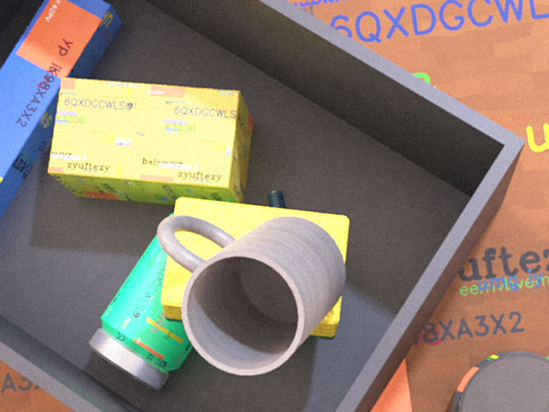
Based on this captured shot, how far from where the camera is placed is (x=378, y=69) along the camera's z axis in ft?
2.350

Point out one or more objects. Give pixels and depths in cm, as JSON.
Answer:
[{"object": "mug", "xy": [250, 293], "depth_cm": 75.3}]

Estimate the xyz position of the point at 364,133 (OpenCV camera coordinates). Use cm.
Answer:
(6.3, -5.1, 88.2)

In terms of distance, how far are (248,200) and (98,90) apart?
0.132 meters

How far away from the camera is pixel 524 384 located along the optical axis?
0.699 metres

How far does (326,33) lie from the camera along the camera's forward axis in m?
0.724

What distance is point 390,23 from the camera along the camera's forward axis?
899 millimetres

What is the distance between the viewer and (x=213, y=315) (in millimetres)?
698

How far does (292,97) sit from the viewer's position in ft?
2.928

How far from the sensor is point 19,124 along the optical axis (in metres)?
0.869

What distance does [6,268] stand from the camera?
88.8 centimetres

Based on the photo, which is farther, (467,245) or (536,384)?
(467,245)

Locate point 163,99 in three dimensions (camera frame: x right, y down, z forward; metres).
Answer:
(-0.072, -0.069, 0.822)

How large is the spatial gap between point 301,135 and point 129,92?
0.131 metres

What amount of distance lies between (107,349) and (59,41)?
0.726ft

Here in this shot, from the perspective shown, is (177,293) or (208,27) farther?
(208,27)

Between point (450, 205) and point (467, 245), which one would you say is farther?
point (450, 205)

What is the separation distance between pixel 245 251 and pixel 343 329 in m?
0.224
